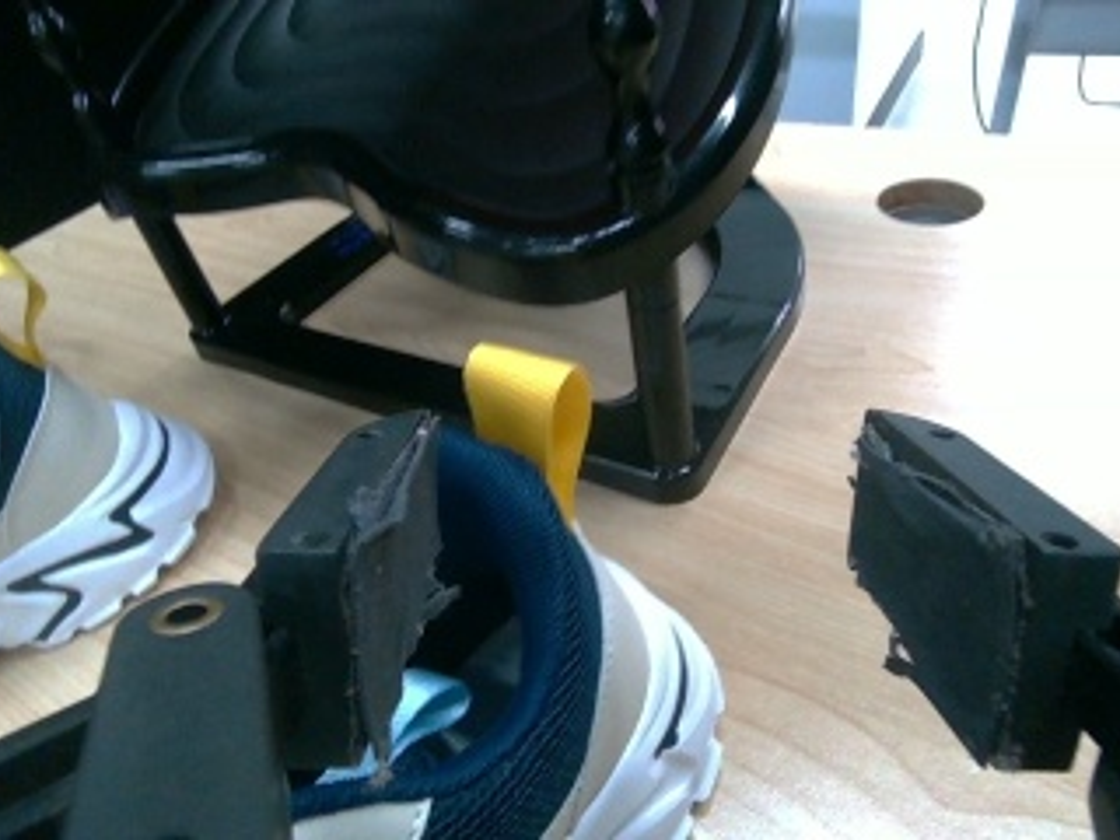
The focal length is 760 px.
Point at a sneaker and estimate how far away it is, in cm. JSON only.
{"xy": [26, 488], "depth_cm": 23.1}
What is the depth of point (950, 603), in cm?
8.1
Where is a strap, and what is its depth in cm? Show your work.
Location: (526, 386)
Endpoints: (472, 421), (582, 441)
Span in pixels = √((582 − 472)² + (441 − 421)²) = 112 px
Real span ≈ 2.1 cm
Distance = focal length × real span ÷ span in pixels = 760 × 2.1 ÷ 112 = 14.2 cm
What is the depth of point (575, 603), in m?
0.135
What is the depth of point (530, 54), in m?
0.243
